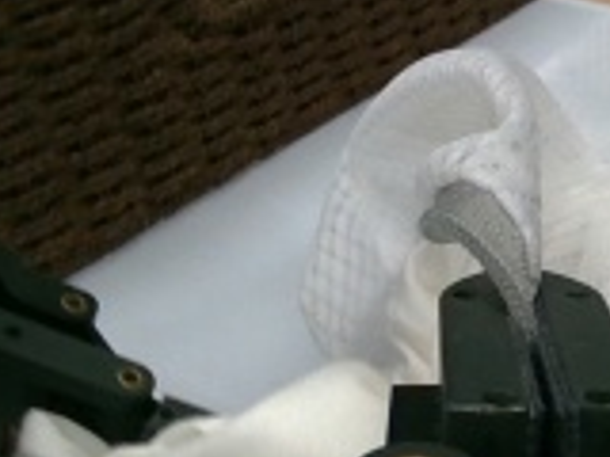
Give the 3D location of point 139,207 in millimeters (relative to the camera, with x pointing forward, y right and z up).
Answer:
(340, -63, 8)

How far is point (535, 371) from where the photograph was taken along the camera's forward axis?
0.087 meters

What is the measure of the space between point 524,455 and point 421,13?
1.177 ft

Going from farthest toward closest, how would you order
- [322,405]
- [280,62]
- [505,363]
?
[280,62], [322,405], [505,363]

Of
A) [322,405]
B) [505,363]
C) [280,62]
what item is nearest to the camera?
[505,363]

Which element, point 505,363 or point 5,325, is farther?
point 5,325

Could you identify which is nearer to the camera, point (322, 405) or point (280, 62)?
point (322, 405)

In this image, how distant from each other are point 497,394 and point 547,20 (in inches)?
16.17

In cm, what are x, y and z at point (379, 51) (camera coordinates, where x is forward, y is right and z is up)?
(39.8, 3.6, 8.4)

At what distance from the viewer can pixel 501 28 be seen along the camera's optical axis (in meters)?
0.450

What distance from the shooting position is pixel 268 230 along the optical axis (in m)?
0.336

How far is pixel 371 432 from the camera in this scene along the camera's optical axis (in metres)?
0.153

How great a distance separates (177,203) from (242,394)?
0.365ft

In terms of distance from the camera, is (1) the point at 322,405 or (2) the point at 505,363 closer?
(2) the point at 505,363

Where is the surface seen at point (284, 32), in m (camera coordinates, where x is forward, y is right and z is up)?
(0.360, -0.007, 0.082)

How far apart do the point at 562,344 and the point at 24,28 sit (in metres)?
0.247

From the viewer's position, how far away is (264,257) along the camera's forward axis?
32.3 cm

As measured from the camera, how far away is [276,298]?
302mm

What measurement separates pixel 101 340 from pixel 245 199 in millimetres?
179

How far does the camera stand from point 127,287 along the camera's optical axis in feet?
1.062

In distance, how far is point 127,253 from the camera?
340 millimetres

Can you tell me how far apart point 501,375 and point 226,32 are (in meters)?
0.279

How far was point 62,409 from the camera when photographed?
0.559 feet
